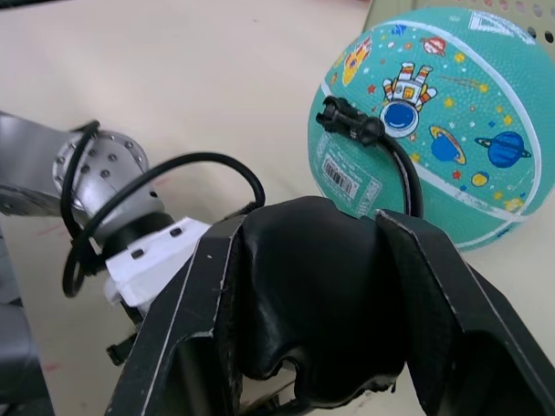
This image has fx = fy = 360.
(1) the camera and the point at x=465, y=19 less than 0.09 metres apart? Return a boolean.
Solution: False
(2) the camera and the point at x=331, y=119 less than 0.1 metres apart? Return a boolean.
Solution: False
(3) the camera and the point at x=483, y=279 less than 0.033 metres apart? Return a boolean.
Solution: False
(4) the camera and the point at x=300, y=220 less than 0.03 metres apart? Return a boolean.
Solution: False
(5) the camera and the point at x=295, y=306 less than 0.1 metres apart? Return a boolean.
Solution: True
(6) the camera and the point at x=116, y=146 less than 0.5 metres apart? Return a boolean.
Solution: True
